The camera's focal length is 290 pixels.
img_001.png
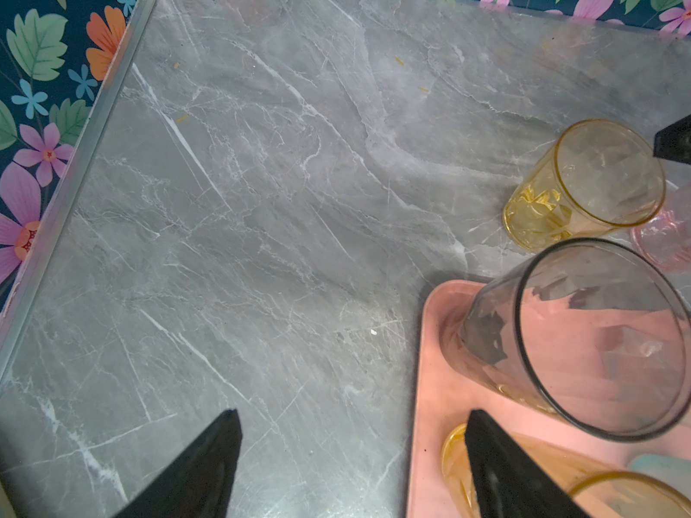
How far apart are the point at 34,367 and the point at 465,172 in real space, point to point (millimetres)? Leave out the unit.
429
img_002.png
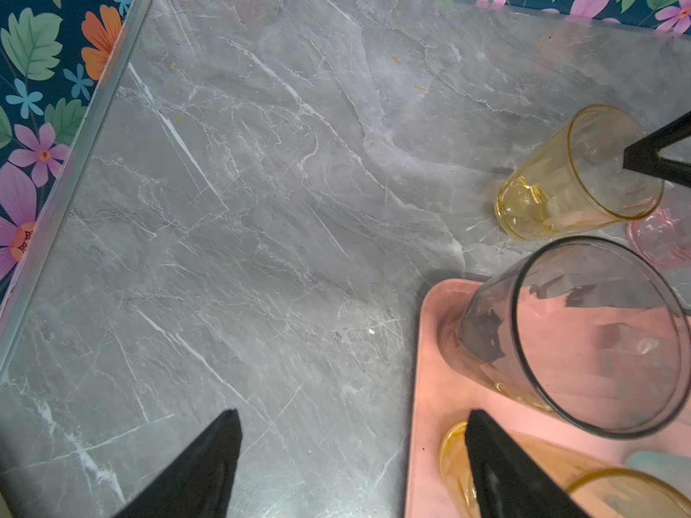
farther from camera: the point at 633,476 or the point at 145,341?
point at 145,341
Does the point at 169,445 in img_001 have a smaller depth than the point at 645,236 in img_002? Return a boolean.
True
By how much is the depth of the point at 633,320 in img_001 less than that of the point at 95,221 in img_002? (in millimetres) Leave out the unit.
144
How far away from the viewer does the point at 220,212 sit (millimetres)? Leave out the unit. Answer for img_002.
292
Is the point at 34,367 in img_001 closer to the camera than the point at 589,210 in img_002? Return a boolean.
False
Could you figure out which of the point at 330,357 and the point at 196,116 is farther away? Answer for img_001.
point at 196,116
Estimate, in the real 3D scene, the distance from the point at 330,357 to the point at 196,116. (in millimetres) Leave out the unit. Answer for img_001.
275
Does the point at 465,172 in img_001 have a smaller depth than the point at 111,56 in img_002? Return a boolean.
True
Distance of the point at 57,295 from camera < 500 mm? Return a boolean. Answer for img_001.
True
